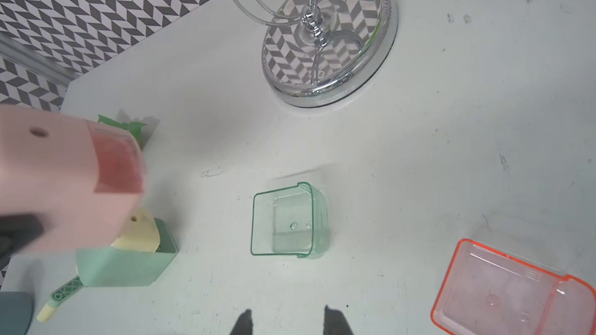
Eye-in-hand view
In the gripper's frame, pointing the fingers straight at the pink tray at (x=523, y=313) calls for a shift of 14.1 cm right and 6.0 cm down.
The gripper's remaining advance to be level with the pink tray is 4.7 cm.
